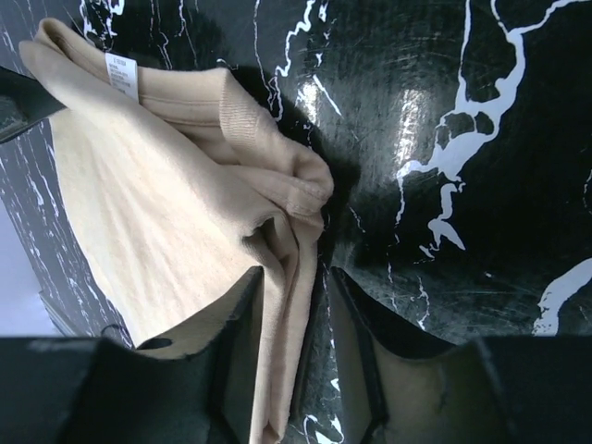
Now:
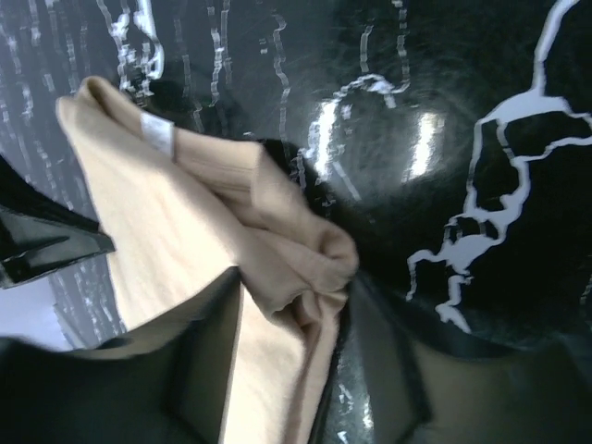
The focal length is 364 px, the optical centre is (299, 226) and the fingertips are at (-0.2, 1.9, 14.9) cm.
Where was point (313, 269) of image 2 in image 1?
[285, 193]
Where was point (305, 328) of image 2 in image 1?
[283, 262]
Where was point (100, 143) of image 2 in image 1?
[64, 88]
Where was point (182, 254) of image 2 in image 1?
[154, 203]
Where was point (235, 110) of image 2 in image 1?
[204, 36]
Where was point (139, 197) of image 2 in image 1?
[107, 144]
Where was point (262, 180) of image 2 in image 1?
[227, 106]
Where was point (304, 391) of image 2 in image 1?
[286, 333]
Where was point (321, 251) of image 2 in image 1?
[294, 174]
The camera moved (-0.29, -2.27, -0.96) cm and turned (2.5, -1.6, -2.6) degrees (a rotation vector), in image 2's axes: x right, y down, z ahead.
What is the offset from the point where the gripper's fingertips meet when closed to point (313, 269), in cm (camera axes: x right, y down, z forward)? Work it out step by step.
Match in image 1: (285, 193)
Lens distortion: small
Without the rotation = (285, 193) rotated by (-2.5, 1.6, 2.6) degrees = (296, 209)
Parallax in y = 209 − 269 = -60 px
Pixels from centre = 209 − 226 = -17 px
Depth = (focal length × move down − pixels from centre × move ahead) / parallax = (364 × (-2.27) − (-17) × (-0.96)) / (-60) = (-826.28 − 16.32) / (-60) = -842.6 / (-60) = 14.0 cm
Right of the camera = (x − centre x) × depth / focal length = (313 − 299) × 14.0 / 364 = 0.5 cm
Down from the camera = (y − centre y) × depth / focal length = (269 − 226) × 14.0 / 364 = 1.7 cm
Offset = (right, down, depth) − fingertips = (0.5, 1.7, 14.0) − (-0.2, 1.9, 14.9) = (0.7, -0.2, -0.9) cm
Would closing now pinch that exact spot? yes
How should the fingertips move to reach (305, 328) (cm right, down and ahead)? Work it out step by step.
Match in image 1: (283, 262)
Lens distortion: small
Without the rotation = (283, 262) rotated by (-2.5, 1.6, 2.6) degrees = (291, 278)
Parallax in y = 278 − 328 = -50 px
Pixels from centre = 278 − 226 = 52 px
Depth = (focal length × move down − pixels from centre × move ahead) / parallax = (364 × (-2.27) − 52 × (-0.96)) / (-50) = (-826.28 − (-49.92)) / (-50) = -776.36 / (-50) = 15.5 cm
Right of the camera = (x − centre x) × depth / focal length = (305 − 299) × 15.5 / 364 = 0.3 cm
Down from the camera = (y − centre y) × depth / focal length = (328 − 226) × 15.5 / 364 = 4.3 cm
Offset = (right, down, depth) − fingertips = (0.3, 4.3, 15.5) − (-0.2, 1.9, 14.9) = (0.5, 2.4, 0.6) cm
Would closing now pinch that exact spot? no
